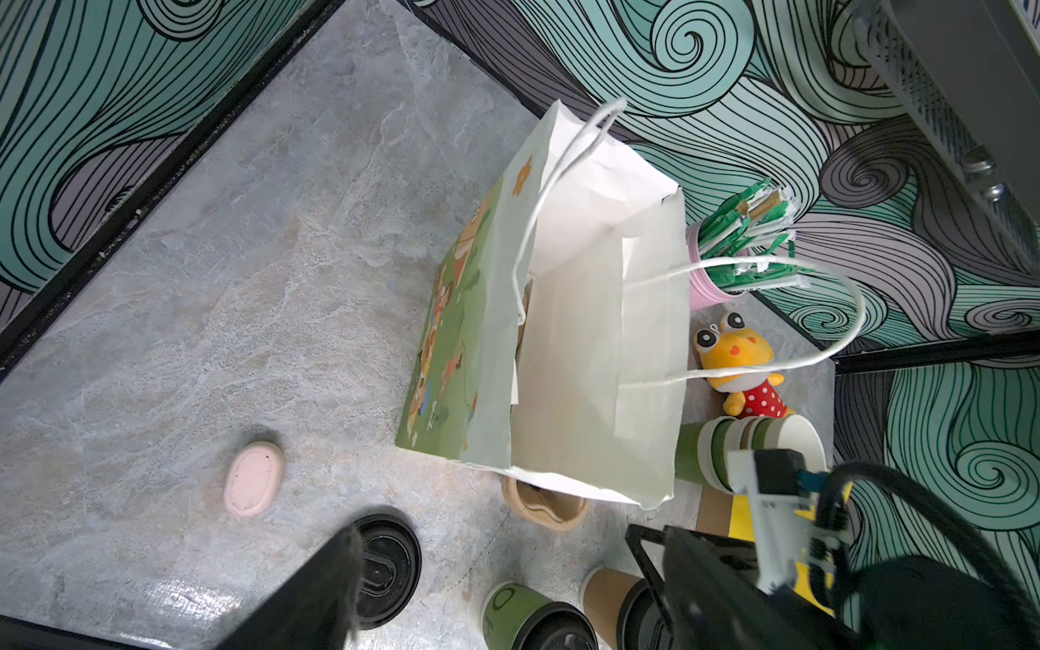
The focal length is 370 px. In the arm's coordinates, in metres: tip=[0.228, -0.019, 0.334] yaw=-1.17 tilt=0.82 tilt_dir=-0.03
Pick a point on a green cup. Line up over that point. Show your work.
Green cup: at (528, 621)
Where the gripper would land: (379, 466)
Error right in the picture ≈ 0.124 m
Error up in the picture ≈ -0.119 m
Picture right, in the arm's axes = (cos(yaw), sin(yaw)) = (cos(-1.17), sin(-1.17)) = (0.390, -0.921)
Picture up, in the arm's axes = (-sin(yaw), cos(yaw)) = (0.921, 0.390)
Move = error right × picture right + error up × picture up = 0.124 × (0.390, -0.921) + (-0.119) × (0.921, 0.390) = (-0.061, -0.161) m
Target = tip + move = (0.228, -0.019) + (-0.061, -0.161) = (0.167, -0.180) m
Distance to move = √((-0.061)² + (-0.161)²) = 0.172 m
Already lined up (within 0.02 m)? 0.172 ≥ 0.02, so no
